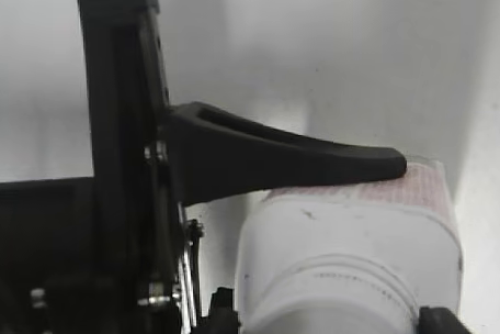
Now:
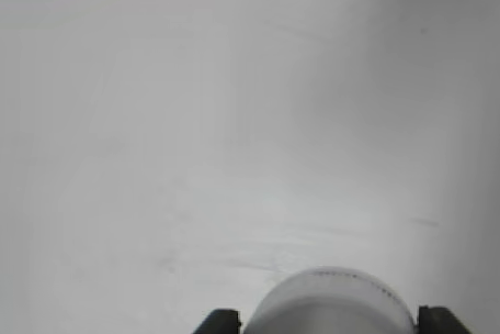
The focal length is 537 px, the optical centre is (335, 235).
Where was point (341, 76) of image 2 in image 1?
out of view
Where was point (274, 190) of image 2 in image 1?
out of view
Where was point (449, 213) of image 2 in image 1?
out of view
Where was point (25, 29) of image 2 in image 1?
out of view
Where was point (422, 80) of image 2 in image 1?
out of view
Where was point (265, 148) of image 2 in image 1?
out of view
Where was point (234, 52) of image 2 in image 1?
out of view
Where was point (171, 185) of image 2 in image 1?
out of view
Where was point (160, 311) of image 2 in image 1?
out of view
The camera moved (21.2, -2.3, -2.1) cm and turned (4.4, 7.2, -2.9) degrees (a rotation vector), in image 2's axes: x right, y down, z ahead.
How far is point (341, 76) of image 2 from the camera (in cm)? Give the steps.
Same point in image 1: out of view, so can't triangulate
Estimated depth ≈ 21.0 cm
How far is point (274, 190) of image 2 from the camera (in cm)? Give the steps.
Same point in image 1: out of view, so can't triangulate
Estimated depth ≈ 22.4 cm
